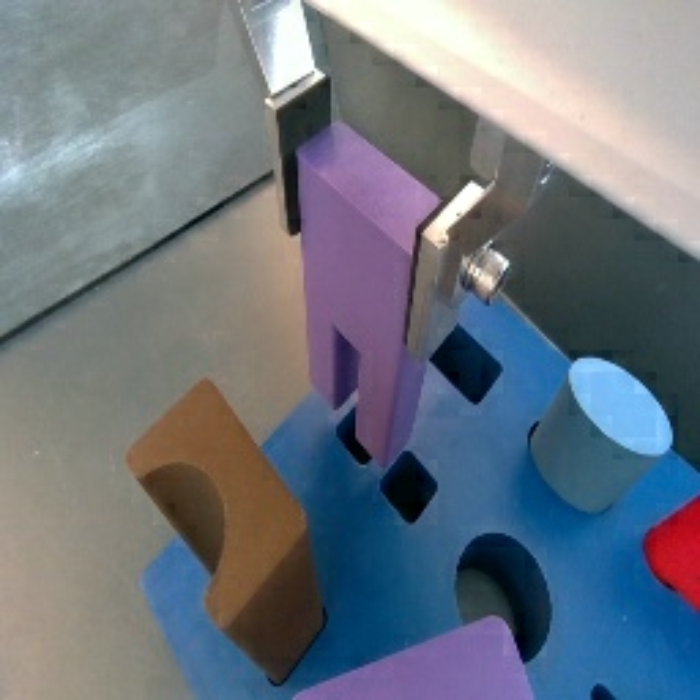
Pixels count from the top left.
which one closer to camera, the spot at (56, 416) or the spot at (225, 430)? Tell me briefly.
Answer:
The spot at (225, 430), by the look of it.
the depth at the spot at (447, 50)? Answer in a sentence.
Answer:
The camera is 7.7 cm from the spot at (447, 50).
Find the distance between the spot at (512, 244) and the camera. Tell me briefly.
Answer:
Depth: 32.2 cm.
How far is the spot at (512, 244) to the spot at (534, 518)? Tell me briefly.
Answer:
Looks like 16.9 cm.
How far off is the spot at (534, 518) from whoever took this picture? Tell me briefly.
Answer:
Approximately 21.0 cm.
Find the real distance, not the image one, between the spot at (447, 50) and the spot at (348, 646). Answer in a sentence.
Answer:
My estimate is 17.7 cm.
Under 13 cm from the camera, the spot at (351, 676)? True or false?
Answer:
true
